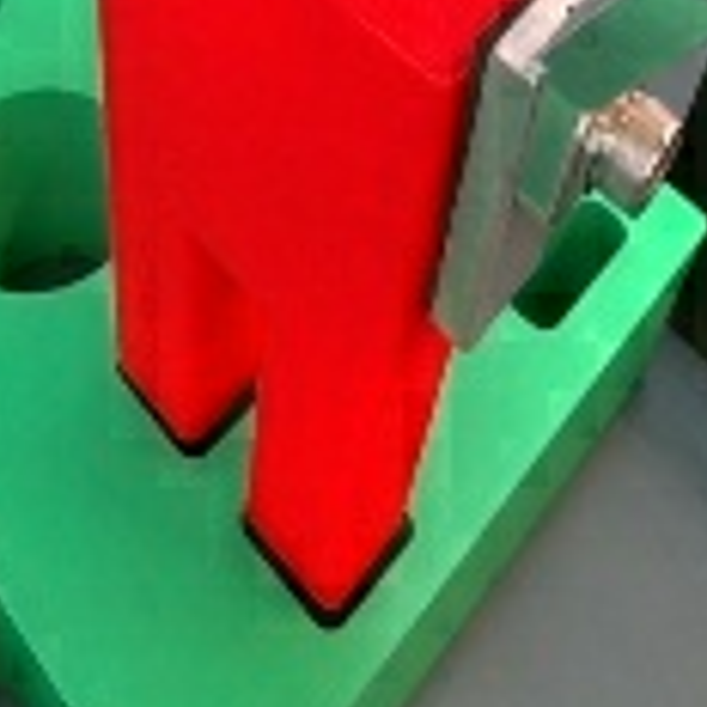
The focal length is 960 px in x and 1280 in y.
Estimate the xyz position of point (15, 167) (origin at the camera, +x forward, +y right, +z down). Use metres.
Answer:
(0.254, -0.093, -0.039)

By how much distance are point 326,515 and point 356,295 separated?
4.3 cm

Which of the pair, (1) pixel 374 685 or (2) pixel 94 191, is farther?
(2) pixel 94 191

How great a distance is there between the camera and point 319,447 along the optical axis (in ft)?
0.528

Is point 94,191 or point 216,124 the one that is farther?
point 94,191

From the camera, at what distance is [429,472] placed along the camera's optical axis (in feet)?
0.672

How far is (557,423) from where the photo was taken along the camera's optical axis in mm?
216

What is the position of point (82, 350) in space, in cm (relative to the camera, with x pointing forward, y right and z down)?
(20.7, -6.0, -0.1)

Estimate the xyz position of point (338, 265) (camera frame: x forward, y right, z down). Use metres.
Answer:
(0.136, -0.002, -0.010)

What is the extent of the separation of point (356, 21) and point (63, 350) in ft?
0.385

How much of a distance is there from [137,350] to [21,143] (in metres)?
0.087

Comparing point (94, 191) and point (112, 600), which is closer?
point (112, 600)

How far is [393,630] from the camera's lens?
18.8 centimetres

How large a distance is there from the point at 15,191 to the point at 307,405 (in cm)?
13.9

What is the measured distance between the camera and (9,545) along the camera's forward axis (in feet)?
0.602

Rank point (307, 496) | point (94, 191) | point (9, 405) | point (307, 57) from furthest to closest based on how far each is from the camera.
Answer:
1. point (94, 191)
2. point (9, 405)
3. point (307, 496)
4. point (307, 57)

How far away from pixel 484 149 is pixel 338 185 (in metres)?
0.022

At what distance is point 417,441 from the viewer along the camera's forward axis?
16.7 centimetres

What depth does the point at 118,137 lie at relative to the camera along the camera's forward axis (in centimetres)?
16.1

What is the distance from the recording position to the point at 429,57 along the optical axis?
110 millimetres

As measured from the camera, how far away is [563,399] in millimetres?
219

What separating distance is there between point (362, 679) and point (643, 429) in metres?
0.129

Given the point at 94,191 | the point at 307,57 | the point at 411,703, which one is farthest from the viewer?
the point at 94,191
